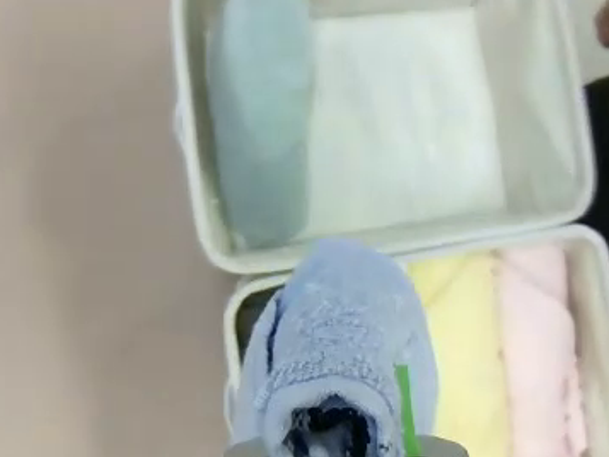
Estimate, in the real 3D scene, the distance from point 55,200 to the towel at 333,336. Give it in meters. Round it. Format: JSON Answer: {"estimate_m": 0.45}
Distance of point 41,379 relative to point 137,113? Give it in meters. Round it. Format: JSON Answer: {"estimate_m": 0.25}
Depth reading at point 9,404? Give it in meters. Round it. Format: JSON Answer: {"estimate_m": 0.51}
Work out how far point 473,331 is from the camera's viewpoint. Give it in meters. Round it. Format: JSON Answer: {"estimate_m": 0.46}
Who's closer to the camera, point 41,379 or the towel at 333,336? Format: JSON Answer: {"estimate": "towel at 333,336"}
